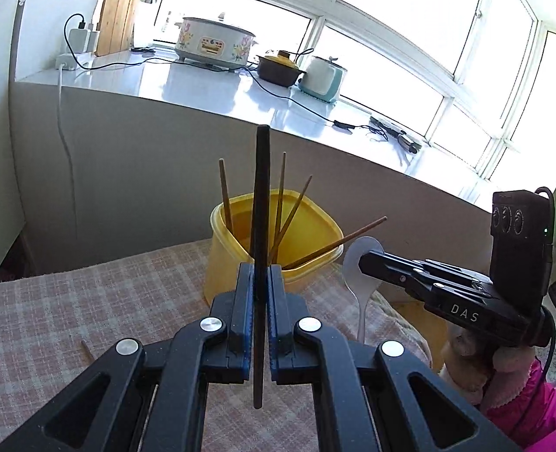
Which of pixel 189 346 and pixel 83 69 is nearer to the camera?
pixel 189 346

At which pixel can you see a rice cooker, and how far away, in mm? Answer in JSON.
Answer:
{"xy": [214, 42], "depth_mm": 645}

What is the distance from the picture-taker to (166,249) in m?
0.375

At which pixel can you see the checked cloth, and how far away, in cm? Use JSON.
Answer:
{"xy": [39, 321], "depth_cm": 20.2}

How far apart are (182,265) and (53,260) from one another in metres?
0.399

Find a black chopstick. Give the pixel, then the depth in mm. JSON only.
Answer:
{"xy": [260, 199], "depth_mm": 108}

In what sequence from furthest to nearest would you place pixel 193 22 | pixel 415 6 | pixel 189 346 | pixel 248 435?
pixel 415 6 → pixel 193 22 → pixel 248 435 → pixel 189 346

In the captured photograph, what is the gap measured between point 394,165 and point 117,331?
1.853 ft

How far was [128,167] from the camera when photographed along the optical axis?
14.94 inches

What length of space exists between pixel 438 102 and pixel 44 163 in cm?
173.9

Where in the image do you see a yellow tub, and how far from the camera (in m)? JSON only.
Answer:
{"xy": [224, 277], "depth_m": 0.281}

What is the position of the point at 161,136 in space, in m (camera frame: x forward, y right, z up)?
(0.364, -0.175, 0.134)

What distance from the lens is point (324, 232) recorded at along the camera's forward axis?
34.0cm

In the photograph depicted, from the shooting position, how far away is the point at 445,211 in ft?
1.975

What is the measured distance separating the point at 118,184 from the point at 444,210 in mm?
729

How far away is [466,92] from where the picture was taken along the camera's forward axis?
119.0 centimetres

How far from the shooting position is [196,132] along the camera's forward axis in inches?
14.66

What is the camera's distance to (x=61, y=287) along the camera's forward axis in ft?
0.816

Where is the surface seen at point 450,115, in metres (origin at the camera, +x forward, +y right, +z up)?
(1.296, 1.068, 0.636)

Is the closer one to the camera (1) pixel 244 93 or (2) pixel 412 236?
(1) pixel 244 93

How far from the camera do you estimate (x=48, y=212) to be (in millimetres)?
392
